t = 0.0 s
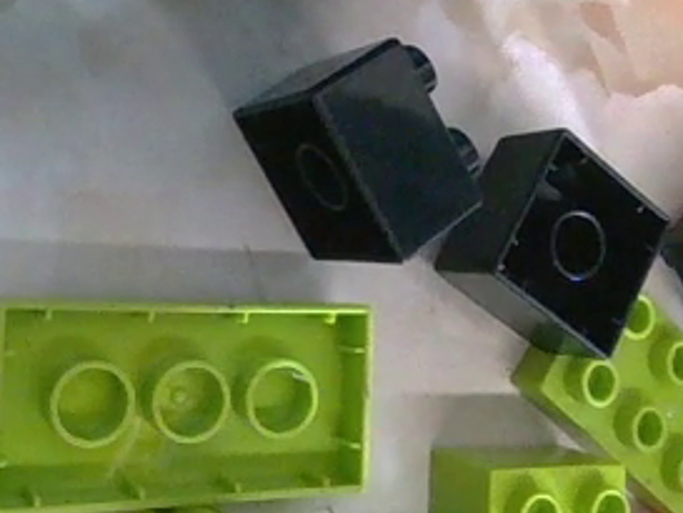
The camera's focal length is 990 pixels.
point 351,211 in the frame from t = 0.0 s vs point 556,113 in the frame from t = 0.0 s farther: point 556,113 in the frame from t = 0.0 s
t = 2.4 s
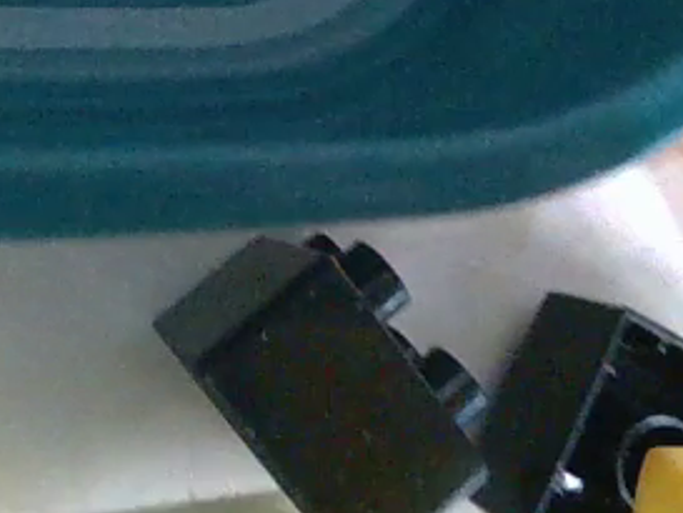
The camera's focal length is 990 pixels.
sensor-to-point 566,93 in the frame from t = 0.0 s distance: 21.3 centimetres
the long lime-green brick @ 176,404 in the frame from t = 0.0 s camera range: 16.1 centimetres
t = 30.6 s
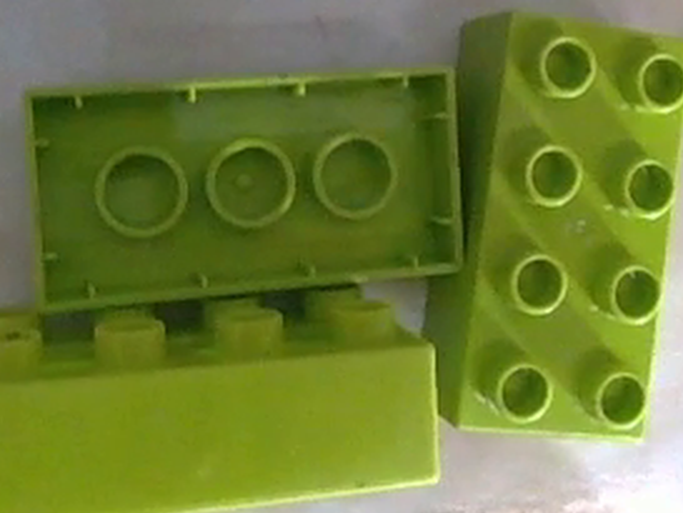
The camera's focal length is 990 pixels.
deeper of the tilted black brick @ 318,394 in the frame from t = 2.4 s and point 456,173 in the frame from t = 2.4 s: the tilted black brick @ 318,394 in the frame from t = 2.4 s
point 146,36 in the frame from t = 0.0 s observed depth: 16.8 centimetres
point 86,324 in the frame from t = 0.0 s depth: 15.4 centimetres
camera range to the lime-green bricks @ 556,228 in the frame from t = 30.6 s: 15.1 centimetres
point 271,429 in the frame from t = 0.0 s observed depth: 16.7 centimetres
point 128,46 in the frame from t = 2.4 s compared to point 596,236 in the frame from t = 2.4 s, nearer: point 128,46 in the frame from t = 2.4 s
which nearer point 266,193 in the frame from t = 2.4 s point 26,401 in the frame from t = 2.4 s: point 266,193 in the frame from t = 2.4 s
